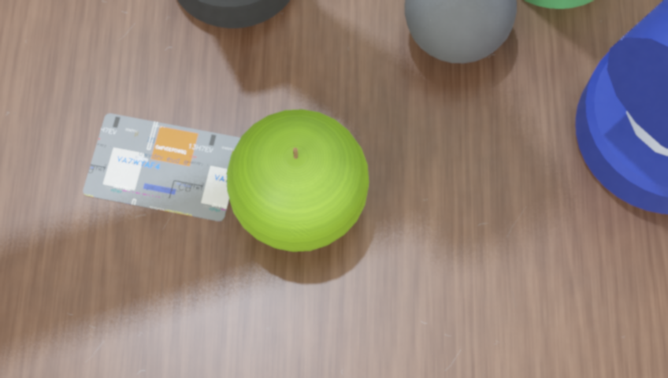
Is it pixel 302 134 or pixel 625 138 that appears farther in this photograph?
pixel 625 138

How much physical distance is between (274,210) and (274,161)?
0.026m

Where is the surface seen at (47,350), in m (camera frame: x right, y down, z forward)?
(-0.161, 0.091, 0.582)

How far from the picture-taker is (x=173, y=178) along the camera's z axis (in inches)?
24.23

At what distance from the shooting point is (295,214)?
54.3cm

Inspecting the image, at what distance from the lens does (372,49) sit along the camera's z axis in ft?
2.118

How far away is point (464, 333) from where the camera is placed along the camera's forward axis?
586mm

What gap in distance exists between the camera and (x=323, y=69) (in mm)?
641

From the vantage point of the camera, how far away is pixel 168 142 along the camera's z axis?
62.3 centimetres

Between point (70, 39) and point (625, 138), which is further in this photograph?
point (70, 39)

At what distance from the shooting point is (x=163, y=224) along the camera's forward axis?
60.7 centimetres

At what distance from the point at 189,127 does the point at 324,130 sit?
110 mm

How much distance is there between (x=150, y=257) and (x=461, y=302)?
182 millimetres

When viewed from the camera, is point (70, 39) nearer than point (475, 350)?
No

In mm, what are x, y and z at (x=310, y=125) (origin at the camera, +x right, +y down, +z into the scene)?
(-12, -34, 554)

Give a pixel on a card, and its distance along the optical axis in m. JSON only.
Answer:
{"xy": [161, 167], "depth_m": 0.618}

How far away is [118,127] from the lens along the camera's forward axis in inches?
24.65

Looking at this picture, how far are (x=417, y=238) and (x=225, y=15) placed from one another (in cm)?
17.9
